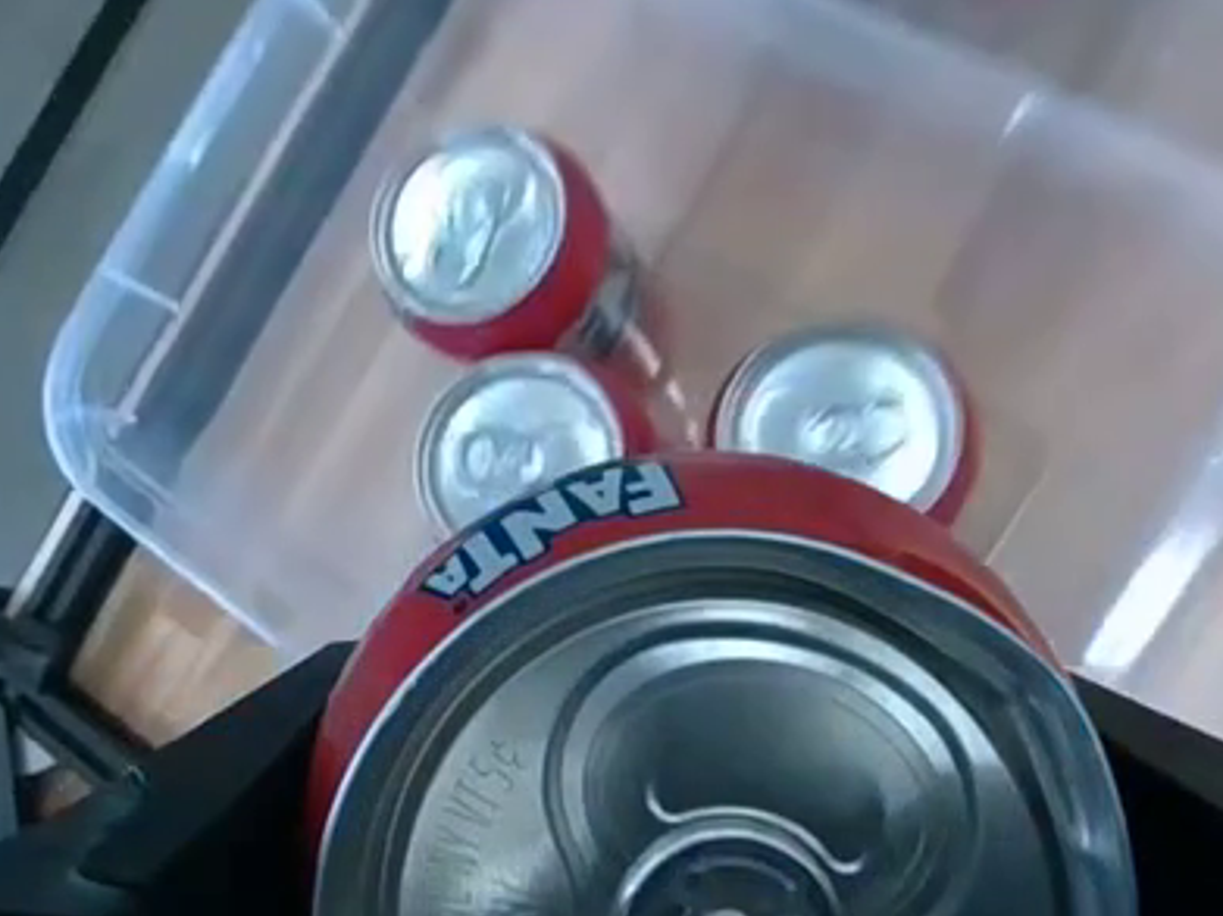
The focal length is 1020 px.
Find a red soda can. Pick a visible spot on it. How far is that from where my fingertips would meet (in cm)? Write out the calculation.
Where the fingertips would meet: pixel (681, 691), depth ≈ 11.0 cm
Red soda can: pixel (714, 811), depth ≈ 7.3 cm
Ahead = object depth − fingertip depth = 7.3 − 11.0 = -3.7 cm
Right of the fingertips ≈ -0.1 cm
Down from the fingertips ≈ 0.2 cm
Straight-line distance = √(ahead² + right² + down²) = √((-3.7)² + (-0.1)² + 0.2²) = 3.7 cm
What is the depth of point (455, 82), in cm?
40.9
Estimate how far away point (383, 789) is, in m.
0.073
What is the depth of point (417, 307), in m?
0.266
